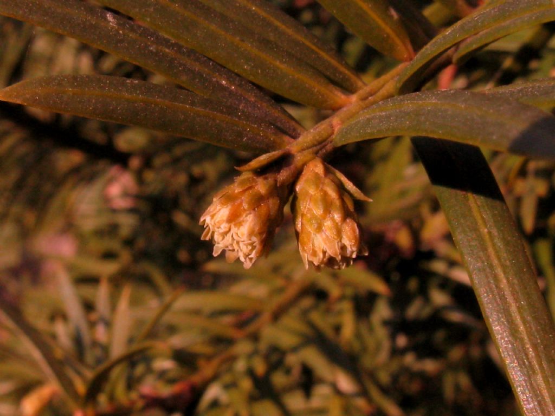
[request] The spot at (x=469, y=105) from the narrow pointed leaf at (x=74, y=311), distance?
A) 7.5 cm
B) 16.4 cm
C) 1.6 cm
D) 3.5 cm
[reply] A
[request] Which one is closer up, the brown pollen cone at (x=326, y=219) or the narrow pointed leaf at (x=74, y=311)?
A) the narrow pointed leaf
B) the brown pollen cone
[reply] B
[request] Estimate the distance between the camera and the spot at (x=57, y=206).
A) 26.4 cm
B) 13.1 cm
[reply] B
[request] how far away is the spot at (x=246, y=225) from the camera in this shot
A) 6.3 cm
B) 1.4 cm
C) 13.6 cm
D) 3.0 cm
[reply] A
[request] Less than 10 cm from the camera: is that where the pair of cones is?
A) No
B) Yes
[reply] B
